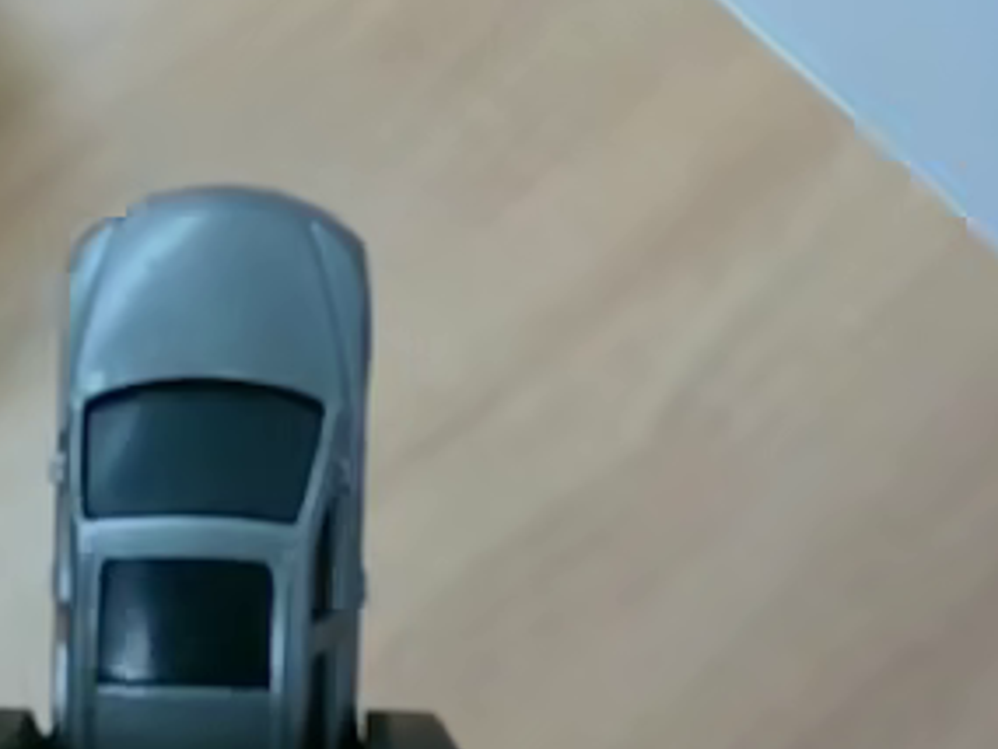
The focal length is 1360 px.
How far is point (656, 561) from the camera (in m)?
0.27
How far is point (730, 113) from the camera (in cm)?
29.9
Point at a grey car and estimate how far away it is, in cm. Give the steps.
Position in the image: (222, 313)
Endpoints: (57, 582), (362, 590)
Size in the image = sqrt((362 - 57)^2 + (590 - 582)^2) = 305 px
True size: about 2.5 cm
Distance from the camera = focal length * true size / size in the image = 1360 * 2.5 / 305 = 11.1 cm
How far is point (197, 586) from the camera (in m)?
0.11
